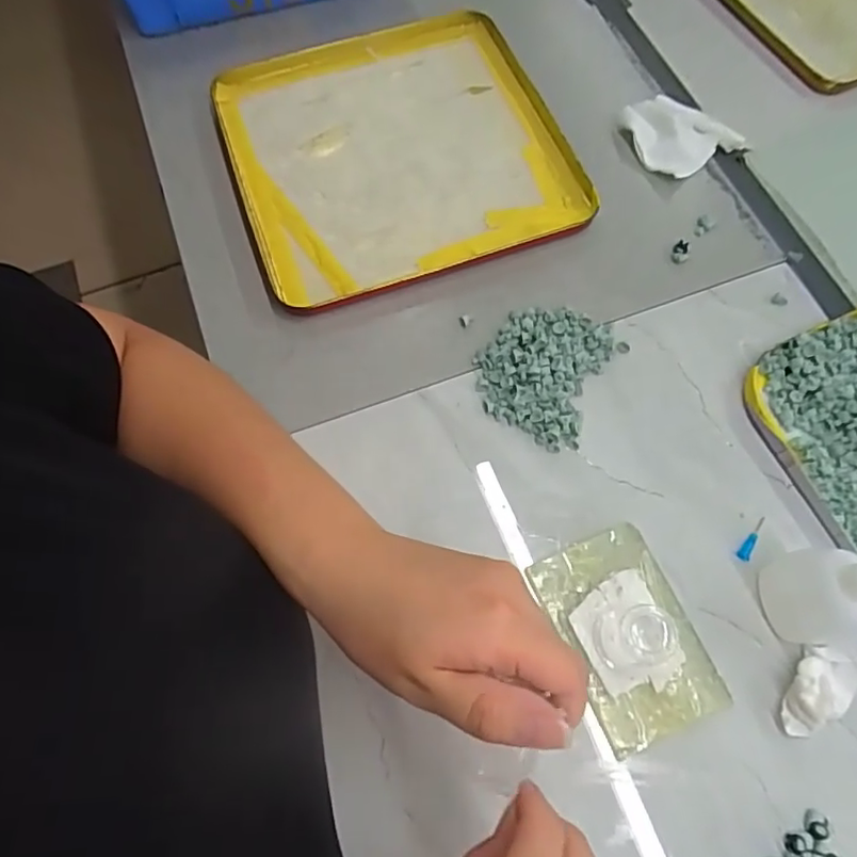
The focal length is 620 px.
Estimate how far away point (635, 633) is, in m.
0.307
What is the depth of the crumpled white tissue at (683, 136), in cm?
47.8
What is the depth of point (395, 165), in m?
0.469
